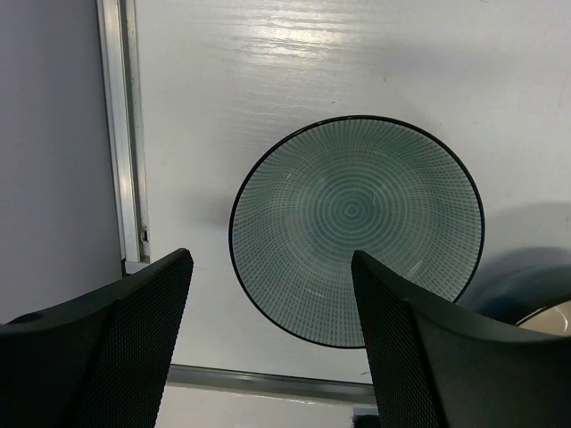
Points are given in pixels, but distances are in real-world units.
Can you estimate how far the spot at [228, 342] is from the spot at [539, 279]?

193 mm.

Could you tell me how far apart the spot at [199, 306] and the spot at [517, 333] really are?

209 mm.

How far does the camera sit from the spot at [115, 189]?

242 mm.

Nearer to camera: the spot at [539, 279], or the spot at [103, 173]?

The spot at [539, 279].

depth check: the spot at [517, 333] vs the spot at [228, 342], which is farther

The spot at [228, 342].

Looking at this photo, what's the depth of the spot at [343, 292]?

193 mm.

